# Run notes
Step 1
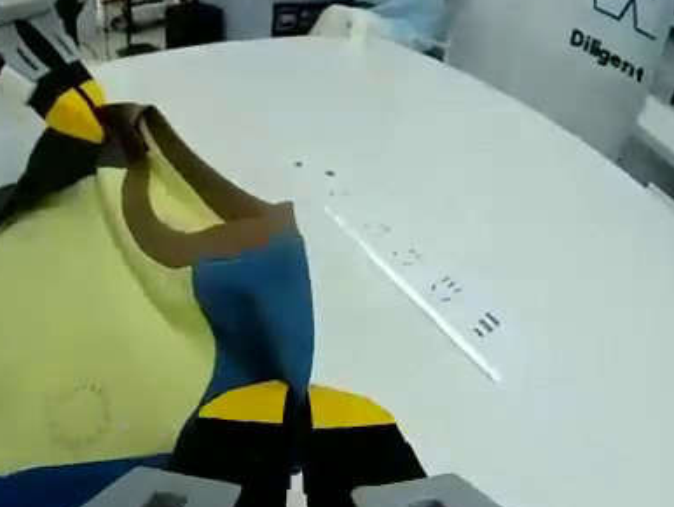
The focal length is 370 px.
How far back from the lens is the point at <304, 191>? ~33.3 centimetres
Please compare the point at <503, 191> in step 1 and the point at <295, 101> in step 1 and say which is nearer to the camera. the point at <503, 191> in step 1
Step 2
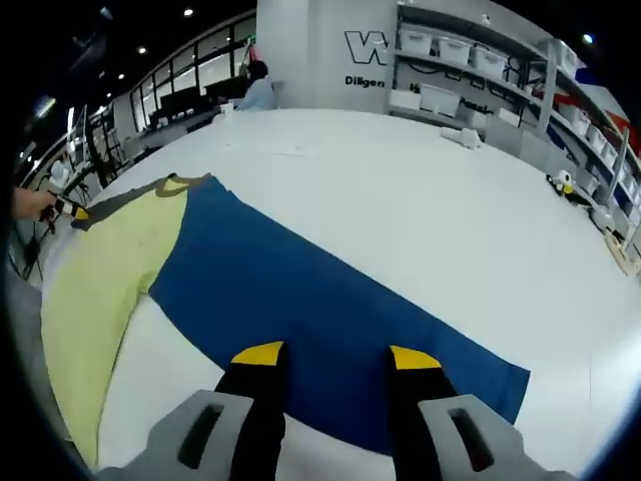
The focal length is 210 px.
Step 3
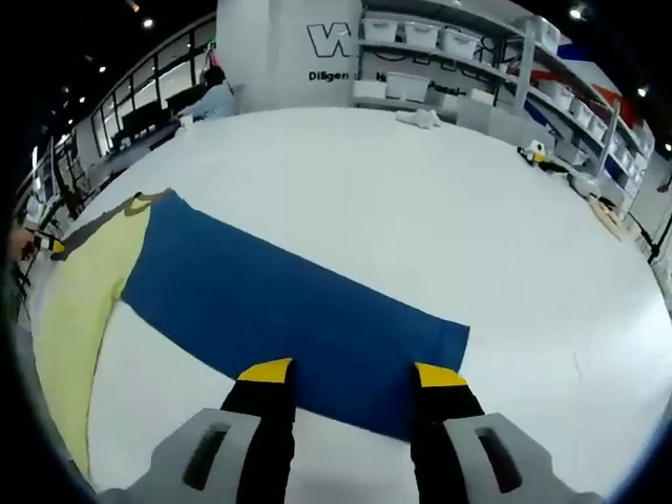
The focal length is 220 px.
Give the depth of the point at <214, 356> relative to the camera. ~12.4 centimetres
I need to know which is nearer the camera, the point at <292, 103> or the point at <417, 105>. the point at <417, 105>
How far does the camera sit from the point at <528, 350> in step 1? ~24.7 centimetres
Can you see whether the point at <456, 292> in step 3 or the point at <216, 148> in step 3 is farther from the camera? the point at <216, 148> in step 3
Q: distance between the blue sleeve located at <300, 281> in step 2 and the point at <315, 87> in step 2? ~273.7 centimetres
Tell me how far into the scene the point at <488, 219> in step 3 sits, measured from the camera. ~24.7 centimetres
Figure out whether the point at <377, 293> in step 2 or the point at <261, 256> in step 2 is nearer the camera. the point at <377, 293> in step 2
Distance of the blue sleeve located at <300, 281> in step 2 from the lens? ~15.9 centimetres
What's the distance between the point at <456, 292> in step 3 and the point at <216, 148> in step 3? ~57.5 centimetres
